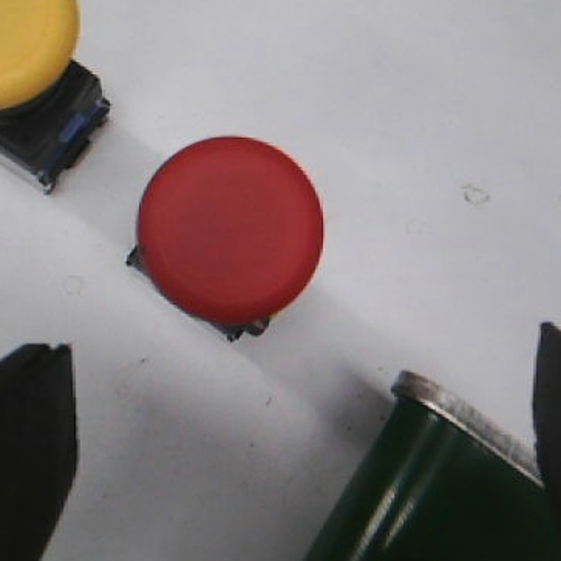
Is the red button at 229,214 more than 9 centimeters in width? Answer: No
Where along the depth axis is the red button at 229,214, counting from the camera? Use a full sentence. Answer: Seen from the camera, the red button at 229,214 lies at a depth of 15.4 centimeters.
